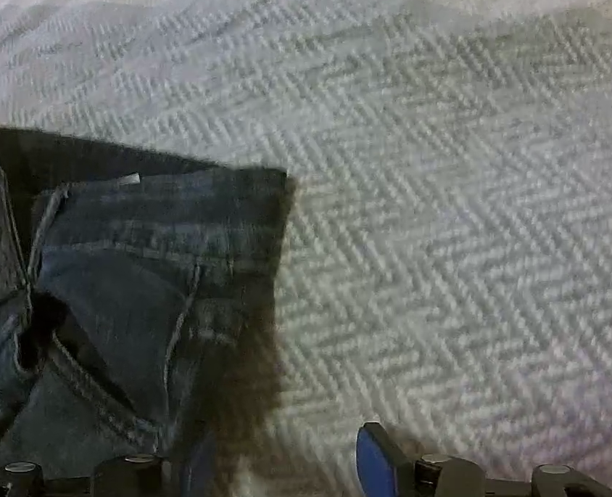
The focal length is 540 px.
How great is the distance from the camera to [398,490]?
93 mm

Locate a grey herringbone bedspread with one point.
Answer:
(504,238)

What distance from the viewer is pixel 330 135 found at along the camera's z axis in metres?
0.226

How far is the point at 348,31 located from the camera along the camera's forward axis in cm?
26.1

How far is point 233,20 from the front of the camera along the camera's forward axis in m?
0.300

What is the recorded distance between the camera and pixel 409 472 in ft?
0.318

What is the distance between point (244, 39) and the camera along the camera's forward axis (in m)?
0.286
